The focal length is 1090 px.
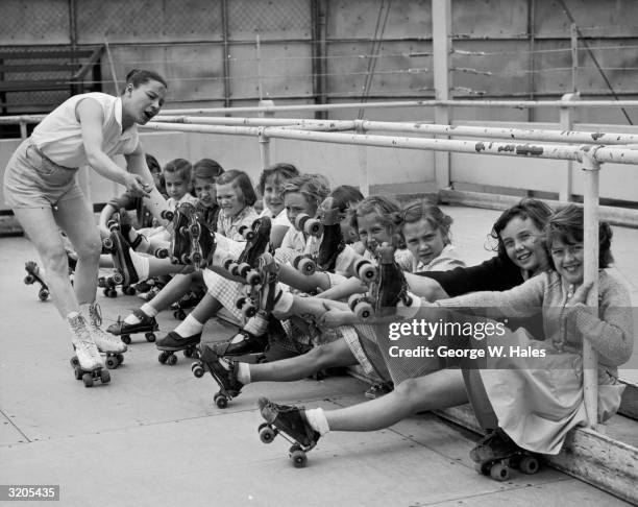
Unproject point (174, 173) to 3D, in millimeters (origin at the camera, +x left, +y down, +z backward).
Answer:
(856, -473, -6480)

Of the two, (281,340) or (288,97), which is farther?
(288,97)

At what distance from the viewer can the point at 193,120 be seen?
23.6ft

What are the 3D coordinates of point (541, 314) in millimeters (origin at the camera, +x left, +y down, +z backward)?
(-742, 203, -3643)

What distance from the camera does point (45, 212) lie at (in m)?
4.99

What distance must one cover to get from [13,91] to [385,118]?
5491mm

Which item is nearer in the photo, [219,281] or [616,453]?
[616,453]

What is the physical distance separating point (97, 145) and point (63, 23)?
37.5ft

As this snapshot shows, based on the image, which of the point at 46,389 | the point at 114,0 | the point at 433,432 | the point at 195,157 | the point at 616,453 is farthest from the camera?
the point at 114,0

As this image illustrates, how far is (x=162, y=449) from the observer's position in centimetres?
392

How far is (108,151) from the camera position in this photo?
5.14 m

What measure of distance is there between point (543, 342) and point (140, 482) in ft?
4.57

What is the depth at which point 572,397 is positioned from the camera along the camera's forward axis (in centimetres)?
350

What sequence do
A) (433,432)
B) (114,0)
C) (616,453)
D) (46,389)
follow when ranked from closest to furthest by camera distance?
1. (616,453)
2. (433,432)
3. (46,389)
4. (114,0)

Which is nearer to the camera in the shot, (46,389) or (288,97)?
(46,389)

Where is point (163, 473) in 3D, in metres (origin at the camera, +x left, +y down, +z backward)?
(0.52, 0.73, -3.65)

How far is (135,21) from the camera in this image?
16.0 m

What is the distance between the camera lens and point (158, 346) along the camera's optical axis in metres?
5.23

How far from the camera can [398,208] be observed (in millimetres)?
4457

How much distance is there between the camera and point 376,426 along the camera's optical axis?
3781mm

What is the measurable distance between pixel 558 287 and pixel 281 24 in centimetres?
1382

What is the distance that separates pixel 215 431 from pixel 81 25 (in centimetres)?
1261

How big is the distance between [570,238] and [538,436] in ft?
2.11
